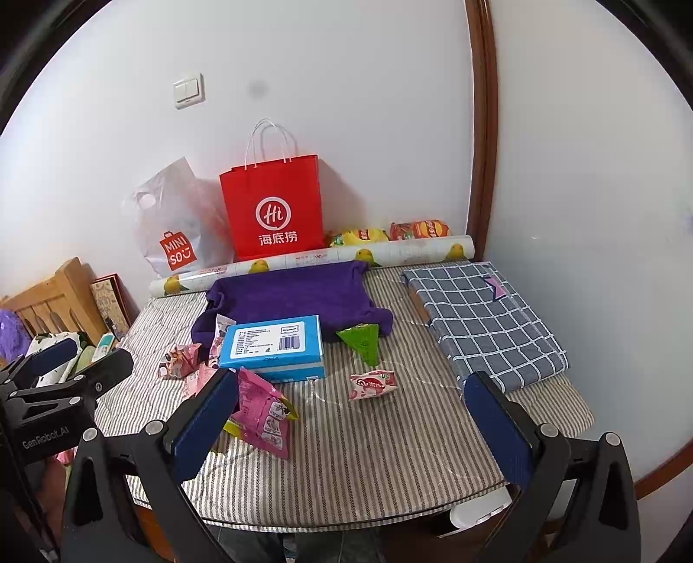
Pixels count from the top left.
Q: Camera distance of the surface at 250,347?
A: 14.5 inches
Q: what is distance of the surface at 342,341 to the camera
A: 18.0 inches
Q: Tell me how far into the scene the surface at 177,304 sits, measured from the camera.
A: 22.3 inches
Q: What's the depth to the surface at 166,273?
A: 22.9 inches
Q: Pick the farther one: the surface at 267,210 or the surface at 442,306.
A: The surface at 267,210
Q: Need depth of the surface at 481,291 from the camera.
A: 20.3 inches
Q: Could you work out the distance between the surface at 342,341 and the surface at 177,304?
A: 17.3 inches
